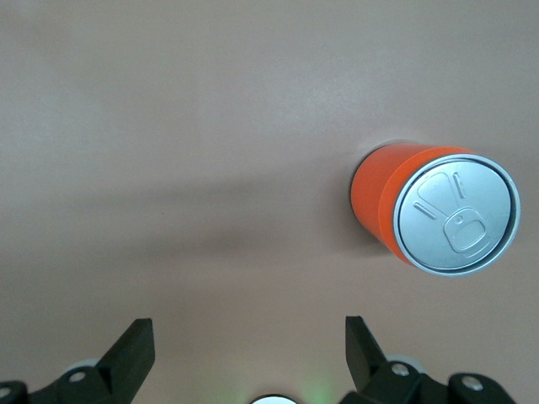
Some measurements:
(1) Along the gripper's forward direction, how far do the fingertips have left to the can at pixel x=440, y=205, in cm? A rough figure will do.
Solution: 26 centimeters.
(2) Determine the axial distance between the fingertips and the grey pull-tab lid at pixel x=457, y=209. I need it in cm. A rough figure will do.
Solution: 26 centimeters.
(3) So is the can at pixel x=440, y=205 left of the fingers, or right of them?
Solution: Right.
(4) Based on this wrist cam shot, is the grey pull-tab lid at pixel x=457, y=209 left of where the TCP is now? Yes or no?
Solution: No.
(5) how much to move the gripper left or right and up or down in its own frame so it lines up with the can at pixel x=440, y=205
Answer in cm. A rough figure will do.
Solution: Right 23 centimeters, up 3 centimeters.
